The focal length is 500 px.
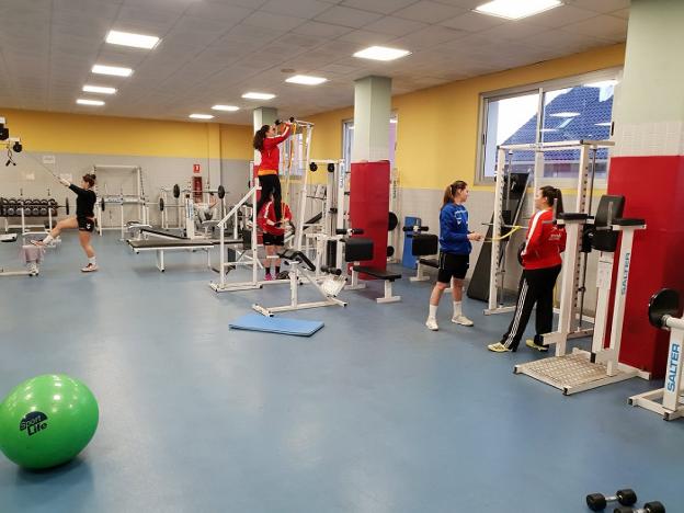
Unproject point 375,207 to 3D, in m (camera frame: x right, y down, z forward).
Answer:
(0.47, -0.68, 6.95)

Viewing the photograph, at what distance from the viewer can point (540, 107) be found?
619 cm

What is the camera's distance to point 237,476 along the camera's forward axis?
7.75ft

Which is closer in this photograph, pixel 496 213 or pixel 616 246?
pixel 616 246

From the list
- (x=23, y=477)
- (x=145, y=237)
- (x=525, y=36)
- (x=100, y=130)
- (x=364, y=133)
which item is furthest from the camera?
(x=100, y=130)

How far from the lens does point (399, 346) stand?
4320 mm

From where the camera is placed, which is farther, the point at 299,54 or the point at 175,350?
the point at 299,54

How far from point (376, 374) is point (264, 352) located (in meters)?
0.97

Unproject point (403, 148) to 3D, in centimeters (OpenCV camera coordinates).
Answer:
(105, -184, 846)

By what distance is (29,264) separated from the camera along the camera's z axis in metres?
6.91

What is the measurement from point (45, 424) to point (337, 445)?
1401 millimetres

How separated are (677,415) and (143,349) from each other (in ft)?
12.7

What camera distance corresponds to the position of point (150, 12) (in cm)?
466

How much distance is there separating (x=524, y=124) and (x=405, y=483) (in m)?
5.49

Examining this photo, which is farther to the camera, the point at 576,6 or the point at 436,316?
the point at 436,316

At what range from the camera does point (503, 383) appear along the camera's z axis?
3590mm

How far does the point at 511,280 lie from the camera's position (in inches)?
252

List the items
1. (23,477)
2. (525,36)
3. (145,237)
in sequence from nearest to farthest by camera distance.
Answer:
1. (23,477)
2. (525,36)
3. (145,237)

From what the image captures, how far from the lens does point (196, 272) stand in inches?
292

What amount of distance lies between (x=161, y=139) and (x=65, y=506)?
12694mm

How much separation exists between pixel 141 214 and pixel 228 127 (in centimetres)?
349

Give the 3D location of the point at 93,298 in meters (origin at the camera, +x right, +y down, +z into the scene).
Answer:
(-2.83, 0.48, 5.66)

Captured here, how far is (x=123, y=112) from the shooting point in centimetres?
1195
